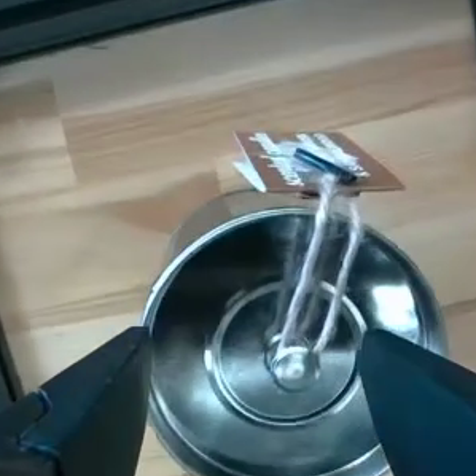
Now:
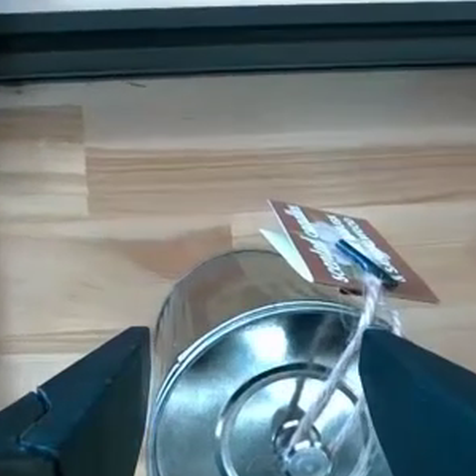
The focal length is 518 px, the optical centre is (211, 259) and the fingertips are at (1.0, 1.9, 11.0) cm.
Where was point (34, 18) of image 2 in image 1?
out of view
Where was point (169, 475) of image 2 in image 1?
[169, 402]
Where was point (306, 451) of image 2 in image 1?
[293, 357]
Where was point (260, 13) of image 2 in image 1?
out of view
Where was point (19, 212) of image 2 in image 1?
[13, 193]
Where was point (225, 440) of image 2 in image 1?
[217, 362]
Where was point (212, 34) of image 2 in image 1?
out of view
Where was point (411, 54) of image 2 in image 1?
out of view
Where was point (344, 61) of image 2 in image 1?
out of view
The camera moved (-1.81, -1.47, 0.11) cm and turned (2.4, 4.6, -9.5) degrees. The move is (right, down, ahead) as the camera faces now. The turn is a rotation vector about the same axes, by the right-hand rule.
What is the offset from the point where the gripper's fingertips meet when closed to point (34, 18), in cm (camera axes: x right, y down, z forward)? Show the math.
Same point in image 1: out of view, so can't triangulate
Depth ≈ 18.4 cm
Right of the camera ≈ -6.4 cm
Down from the camera ≈ -8.7 cm
Offset = (right, down, depth) - fingertips = (-6.4, -8.7, 18.4) - (1.0, 1.9, 11.0) = (-7.4, -10.6, 7.4) cm
Is that point where the fingertips would close? no
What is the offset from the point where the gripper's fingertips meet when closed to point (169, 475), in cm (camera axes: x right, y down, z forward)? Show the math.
Same point in image 1: (169, 402)
Lens distortion: small
Without the rotation = (169, 402) rotated by (-2.4, -4.6, 9.5) degrees = (101, 415)
Disparity in x = 101 - 169 = -68 px
Pixels from centre = 101 - 211 = -110 px
Depth = (focal length × move right - pixels from centre × move ahead) / disparity = (518 × (-1.81) - (-110) × 0.11) / (-68) = (-937.58 - (-12.1)) / (-68) = -925.48 / (-68) = 13.6 cm
Right of the camera = (x - centre x) × depth / focal length = (169 - 211) × 13.6 / 518 = -1.1 cm
Down from the camera = (y - centre y) × depth / focal length = (475 - 259) × 13.6 / 518 = 5.7 cm
Offset = (right, down, depth) - fingertips = (-1.1, 5.7, 13.6) - (1.0, 1.9, 11.0) = (-2.1, 3.8, 2.6) cm
Is that point where the fingertips would close? no
